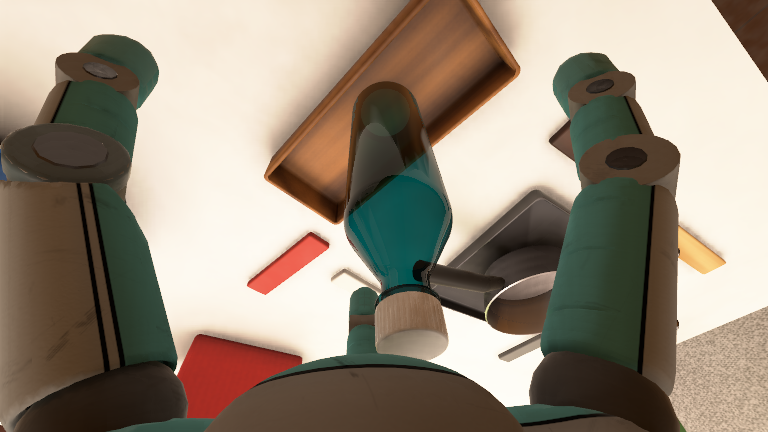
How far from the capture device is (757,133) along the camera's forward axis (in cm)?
31.9

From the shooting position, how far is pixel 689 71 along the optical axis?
27.5 cm

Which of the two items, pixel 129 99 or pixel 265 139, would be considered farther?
pixel 265 139

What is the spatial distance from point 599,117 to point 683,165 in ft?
1.171

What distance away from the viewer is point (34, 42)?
0.239 metres

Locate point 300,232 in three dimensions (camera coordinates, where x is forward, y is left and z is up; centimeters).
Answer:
(38.1, 10.3, -2.0)

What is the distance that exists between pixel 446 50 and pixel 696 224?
0.411 metres

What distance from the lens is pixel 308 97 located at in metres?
0.275

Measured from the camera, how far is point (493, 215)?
37.7 cm

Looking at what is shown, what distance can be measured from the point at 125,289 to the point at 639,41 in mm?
364

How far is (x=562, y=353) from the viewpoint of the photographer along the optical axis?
62 mm

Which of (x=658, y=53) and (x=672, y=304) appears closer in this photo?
(x=672, y=304)

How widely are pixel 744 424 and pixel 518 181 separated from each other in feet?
4.918

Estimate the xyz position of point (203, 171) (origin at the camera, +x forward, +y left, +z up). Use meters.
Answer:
(0.320, 0.186, 0.046)

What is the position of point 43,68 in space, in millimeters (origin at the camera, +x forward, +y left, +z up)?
(251, 275, 119)

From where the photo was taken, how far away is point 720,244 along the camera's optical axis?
1.412ft

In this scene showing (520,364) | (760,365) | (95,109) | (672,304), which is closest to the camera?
(672,304)

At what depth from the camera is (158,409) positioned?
0.052m

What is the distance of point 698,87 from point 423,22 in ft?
0.865

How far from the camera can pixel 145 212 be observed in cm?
35.1

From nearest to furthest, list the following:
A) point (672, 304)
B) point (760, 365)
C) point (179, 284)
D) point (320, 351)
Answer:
1. point (672, 304)
2. point (179, 284)
3. point (320, 351)
4. point (760, 365)

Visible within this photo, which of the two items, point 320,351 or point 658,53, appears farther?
point 320,351

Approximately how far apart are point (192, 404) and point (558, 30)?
0.627m
